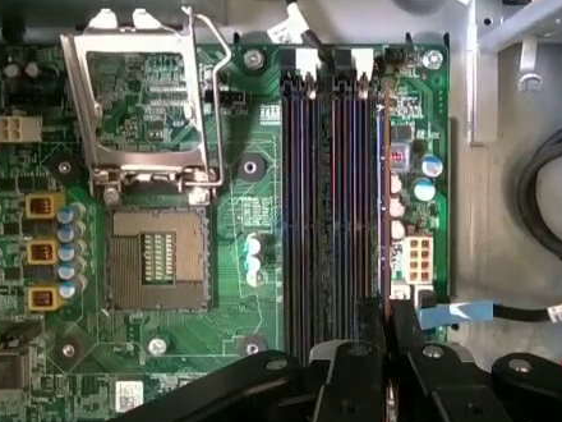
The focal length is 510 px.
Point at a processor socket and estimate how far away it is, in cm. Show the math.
Pixel: (160, 255)
Endpoints: (107, 259), (207, 259)
Apparent size = 207 - 107 = 100 px
Real size ≈ 4.0 cm
Depth = focal length · real size / apparent size = 510 · 4.0 / 100 = 20.4 cm
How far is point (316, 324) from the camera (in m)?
0.203
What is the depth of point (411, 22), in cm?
21.5
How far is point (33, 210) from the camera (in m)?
0.197
